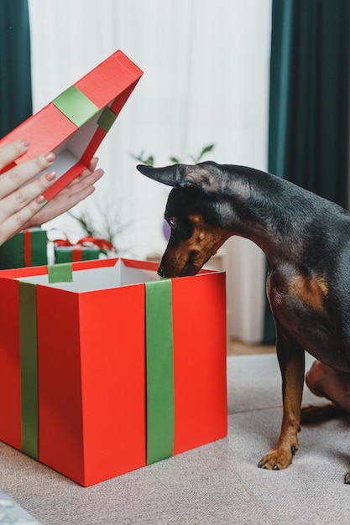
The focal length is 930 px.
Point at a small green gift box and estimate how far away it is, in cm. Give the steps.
Location: (79, 249)
Edge pixels: (54, 252), (112, 246)
Apparent size = √((112 − 54)² + (252 − 246)²) = 58 px
Real size ≈ 11.8 cm
Distance from the camera = focal length × real size / apparent size = 930 × 11.8 / 58 = 189.2 cm
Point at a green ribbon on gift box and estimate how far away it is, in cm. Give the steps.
Location: (159, 371)
Edge pixels: (159, 281), (159, 460)
Apparent size = 460 − 281 = 179 px
Real size ≈ 26.4 cm
Distance from the camera = focal length × real size / apparent size = 930 × 26.4 / 179 = 137.2 cm
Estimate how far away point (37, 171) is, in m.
1.231
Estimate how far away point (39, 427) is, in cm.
136.8
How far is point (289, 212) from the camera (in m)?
1.337
